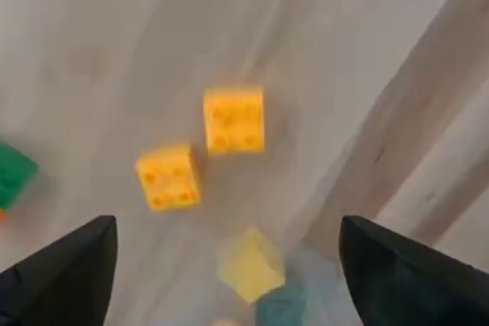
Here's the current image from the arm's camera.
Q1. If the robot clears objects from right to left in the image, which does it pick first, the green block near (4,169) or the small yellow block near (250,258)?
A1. The small yellow block

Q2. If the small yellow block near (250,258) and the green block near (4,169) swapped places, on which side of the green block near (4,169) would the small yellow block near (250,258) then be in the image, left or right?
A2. Left

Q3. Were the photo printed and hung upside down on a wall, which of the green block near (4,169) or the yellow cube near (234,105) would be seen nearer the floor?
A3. The yellow cube

